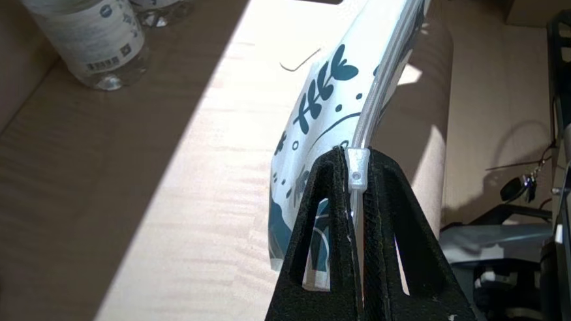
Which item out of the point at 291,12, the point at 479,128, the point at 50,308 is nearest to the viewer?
the point at 50,308

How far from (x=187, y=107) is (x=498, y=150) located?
3.509 ft

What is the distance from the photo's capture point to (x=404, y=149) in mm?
328

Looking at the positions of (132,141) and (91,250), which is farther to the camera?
(132,141)

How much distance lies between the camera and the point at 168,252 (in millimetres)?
297

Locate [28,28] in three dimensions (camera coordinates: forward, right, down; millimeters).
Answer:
(372, -213, -109)

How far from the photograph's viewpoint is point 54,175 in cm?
33.8

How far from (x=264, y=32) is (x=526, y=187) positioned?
16.77 inches

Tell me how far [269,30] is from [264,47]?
0.071 ft

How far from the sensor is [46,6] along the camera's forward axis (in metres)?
0.31

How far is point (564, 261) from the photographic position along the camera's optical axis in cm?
42.7

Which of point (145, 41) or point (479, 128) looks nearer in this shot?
point (145, 41)

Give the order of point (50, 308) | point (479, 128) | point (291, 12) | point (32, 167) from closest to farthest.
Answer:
point (50, 308) → point (32, 167) → point (291, 12) → point (479, 128)

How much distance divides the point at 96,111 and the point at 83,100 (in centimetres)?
1.9

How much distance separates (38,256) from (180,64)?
195 millimetres

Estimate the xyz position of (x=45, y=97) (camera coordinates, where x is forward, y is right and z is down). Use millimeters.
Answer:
(384, -206, -54)

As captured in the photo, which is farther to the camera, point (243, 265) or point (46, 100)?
point (46, 100)

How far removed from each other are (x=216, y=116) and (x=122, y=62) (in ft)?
0.28

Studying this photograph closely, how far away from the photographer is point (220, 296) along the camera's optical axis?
0.904ft

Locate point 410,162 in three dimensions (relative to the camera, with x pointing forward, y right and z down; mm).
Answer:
(321, 96, 2)

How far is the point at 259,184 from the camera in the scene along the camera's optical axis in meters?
0.33

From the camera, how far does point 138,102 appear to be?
0.38 meters

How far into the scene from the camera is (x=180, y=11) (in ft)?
1.37
